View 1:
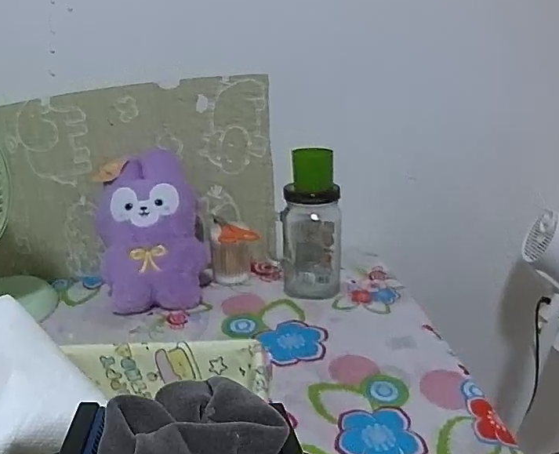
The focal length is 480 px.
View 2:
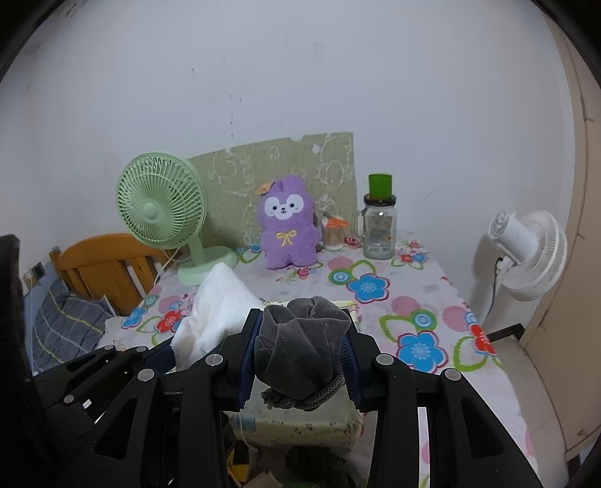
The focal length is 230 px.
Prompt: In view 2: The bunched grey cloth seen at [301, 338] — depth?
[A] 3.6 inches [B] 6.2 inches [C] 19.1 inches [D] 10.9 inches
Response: A

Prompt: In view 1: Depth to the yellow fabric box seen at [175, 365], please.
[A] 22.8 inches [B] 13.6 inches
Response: B

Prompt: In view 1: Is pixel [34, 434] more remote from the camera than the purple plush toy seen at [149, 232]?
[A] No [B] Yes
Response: A

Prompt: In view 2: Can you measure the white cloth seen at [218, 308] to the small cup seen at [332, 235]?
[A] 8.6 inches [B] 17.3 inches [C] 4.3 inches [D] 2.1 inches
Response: B

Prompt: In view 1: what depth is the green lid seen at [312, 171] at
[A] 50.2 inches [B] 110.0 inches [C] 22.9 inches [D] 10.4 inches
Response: C

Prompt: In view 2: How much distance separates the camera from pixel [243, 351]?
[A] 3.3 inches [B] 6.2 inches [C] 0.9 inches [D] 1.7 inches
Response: A

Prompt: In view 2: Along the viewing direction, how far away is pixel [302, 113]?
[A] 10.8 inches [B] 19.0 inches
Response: B

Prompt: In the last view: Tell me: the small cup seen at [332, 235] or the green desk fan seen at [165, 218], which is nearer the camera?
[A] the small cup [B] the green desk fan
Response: B

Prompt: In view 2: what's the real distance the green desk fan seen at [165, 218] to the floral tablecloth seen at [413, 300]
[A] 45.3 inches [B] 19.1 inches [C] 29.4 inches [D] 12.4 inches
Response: B

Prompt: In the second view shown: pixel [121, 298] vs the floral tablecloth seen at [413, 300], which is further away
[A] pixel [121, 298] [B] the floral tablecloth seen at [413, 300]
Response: A

